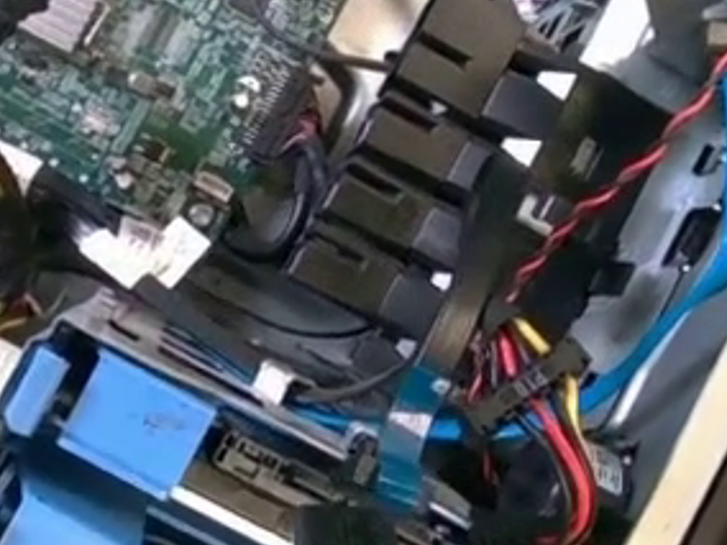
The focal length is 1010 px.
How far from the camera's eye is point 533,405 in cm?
17.8

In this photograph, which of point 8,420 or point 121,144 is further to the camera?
point 121,144

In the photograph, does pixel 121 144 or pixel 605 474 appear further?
pixel 121 144

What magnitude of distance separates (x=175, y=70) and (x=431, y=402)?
0.201 metres

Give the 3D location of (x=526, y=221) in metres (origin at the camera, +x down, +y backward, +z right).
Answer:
(-0.014, -0.270, 0.042)

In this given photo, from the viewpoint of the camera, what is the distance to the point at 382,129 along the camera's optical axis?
0.907 ft

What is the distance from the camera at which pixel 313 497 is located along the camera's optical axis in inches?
8.49

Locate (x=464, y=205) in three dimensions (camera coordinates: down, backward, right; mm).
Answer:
(-18, -281, 27)

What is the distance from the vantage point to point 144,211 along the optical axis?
1.111 feet

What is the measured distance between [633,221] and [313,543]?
16.9 cm

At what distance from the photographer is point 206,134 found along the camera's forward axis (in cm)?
34.3

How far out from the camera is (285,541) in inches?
8.47

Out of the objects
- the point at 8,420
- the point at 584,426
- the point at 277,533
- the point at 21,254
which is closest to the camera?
the point at 8,420

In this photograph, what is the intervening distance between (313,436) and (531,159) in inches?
3.95

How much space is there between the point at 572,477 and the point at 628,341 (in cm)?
7.9

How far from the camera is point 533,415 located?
18.0cm

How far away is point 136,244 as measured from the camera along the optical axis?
278mm

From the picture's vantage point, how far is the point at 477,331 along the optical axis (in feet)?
0.613

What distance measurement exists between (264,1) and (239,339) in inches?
5.06

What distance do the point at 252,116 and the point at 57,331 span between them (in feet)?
0.521

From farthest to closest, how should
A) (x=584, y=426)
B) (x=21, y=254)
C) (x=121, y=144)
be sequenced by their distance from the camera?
(x=121, y=144)
(x=21, y=254)
(x=584, y=426)

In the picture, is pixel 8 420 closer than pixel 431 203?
Yes

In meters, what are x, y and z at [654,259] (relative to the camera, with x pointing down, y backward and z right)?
(-0.003, -0.271, 0.075)
